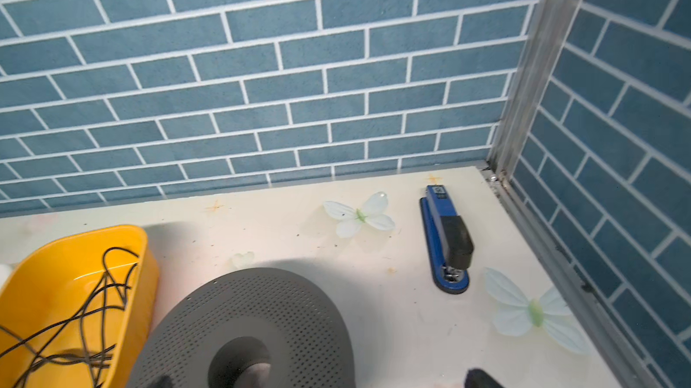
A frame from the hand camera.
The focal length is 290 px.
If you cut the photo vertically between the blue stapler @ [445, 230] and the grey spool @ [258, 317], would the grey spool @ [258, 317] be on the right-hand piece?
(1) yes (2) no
2

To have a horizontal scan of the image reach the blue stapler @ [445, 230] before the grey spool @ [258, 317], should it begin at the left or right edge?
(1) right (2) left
1

